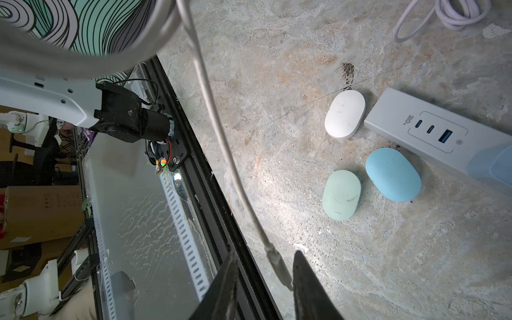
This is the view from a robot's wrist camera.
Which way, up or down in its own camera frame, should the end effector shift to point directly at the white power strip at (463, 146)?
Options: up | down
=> up
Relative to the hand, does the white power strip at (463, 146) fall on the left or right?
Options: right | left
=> right
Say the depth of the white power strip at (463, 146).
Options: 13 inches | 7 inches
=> 7 inches
